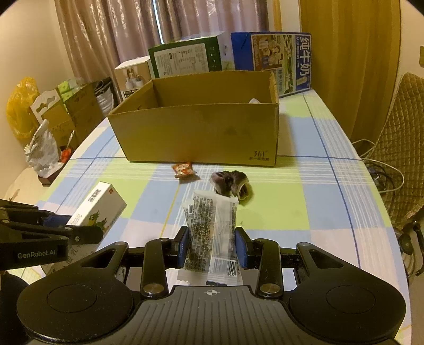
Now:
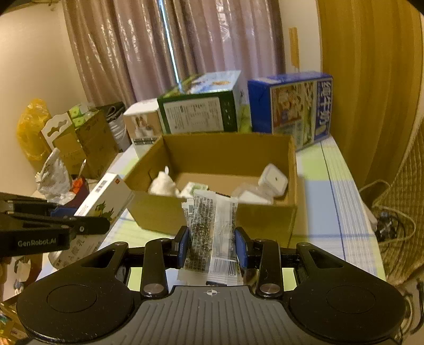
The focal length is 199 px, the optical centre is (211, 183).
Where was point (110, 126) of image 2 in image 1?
[98, 99]
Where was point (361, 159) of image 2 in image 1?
[344, 116]
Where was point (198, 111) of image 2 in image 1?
[186, 56]
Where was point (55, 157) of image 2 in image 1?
[44, 129]
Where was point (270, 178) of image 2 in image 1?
hidden
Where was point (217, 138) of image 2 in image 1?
[203, 77]
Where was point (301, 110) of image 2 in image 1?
[282, 59]
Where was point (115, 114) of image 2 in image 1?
[103, 88]
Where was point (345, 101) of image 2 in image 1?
[325, 58]
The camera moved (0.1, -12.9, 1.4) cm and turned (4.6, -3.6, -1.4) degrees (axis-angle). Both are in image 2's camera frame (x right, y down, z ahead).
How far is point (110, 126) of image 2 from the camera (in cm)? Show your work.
Same point in image 1: (98, 99)
Lens distortion: too large to triangulate
Depth ≈ 141.9 cm
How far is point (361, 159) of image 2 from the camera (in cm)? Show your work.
Same point in image 1: (344, 116)
Lens distortion: too large to triangulate
Depth ≈ 68.6 cm
